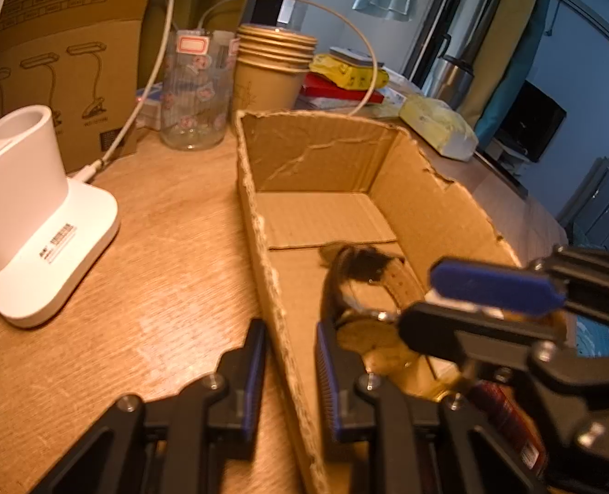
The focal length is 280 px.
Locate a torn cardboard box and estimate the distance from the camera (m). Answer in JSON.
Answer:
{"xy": [323, 155], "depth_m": 0.196}

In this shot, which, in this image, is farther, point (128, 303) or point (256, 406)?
point (128, 303)

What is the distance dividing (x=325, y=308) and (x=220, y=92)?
186mm

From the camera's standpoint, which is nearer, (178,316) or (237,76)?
(178,316)

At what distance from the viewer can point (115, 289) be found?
0.123 m

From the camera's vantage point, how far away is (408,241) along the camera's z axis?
0.195 meters

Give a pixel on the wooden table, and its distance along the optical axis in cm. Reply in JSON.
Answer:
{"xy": [162, 256], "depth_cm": 14.7}

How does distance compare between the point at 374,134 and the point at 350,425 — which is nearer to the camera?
the point at 350,425

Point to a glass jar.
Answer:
[194,95]

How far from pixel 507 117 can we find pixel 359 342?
199.6 cm

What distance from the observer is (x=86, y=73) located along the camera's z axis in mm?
125

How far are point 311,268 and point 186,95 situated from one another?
0.540ft

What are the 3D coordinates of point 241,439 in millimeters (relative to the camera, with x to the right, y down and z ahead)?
(-17, 53, 63)

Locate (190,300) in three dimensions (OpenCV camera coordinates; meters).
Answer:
(-0.059, 0.027, 0.134)

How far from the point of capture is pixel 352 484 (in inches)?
3.57

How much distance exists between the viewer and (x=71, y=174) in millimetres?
165

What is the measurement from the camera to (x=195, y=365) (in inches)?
4.46

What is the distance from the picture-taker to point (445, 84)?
1.597 ft

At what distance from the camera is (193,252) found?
0.155 m

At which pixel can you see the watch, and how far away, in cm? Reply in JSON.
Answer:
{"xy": [364, 334], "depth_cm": 11.7}

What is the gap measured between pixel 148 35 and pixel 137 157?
0.178m
